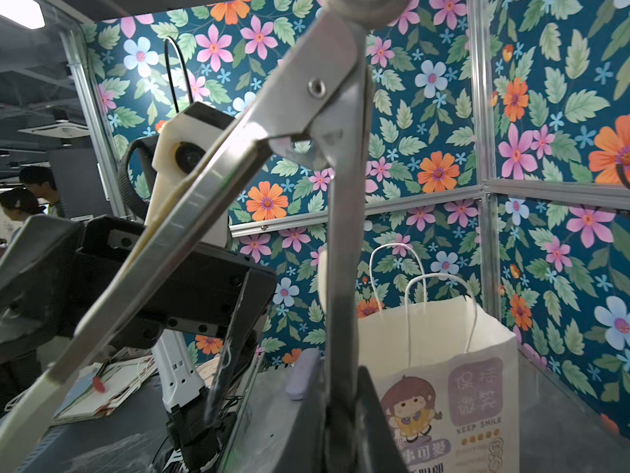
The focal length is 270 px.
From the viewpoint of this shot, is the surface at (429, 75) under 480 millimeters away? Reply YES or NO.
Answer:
NO
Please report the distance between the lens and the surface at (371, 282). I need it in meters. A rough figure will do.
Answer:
0.81
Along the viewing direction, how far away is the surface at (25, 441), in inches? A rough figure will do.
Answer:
4
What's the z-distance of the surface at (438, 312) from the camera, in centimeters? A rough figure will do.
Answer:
42
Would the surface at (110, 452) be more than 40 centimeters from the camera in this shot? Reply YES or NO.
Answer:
YES
